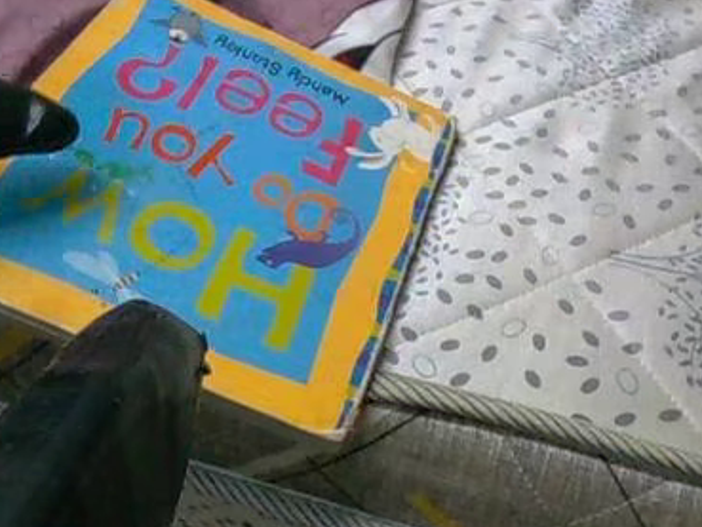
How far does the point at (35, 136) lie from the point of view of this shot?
0.274 metres or so.
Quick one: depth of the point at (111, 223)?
About 0.303 metres.
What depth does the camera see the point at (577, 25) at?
Approximately 0.438 metres.
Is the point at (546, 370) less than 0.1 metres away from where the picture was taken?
No.
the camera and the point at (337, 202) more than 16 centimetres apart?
Yes.
